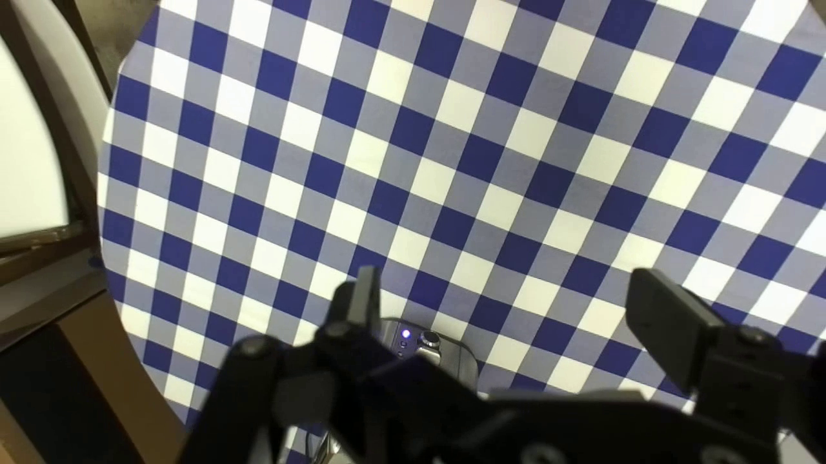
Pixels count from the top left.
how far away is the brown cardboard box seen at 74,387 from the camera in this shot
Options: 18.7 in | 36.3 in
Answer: 36.3 in
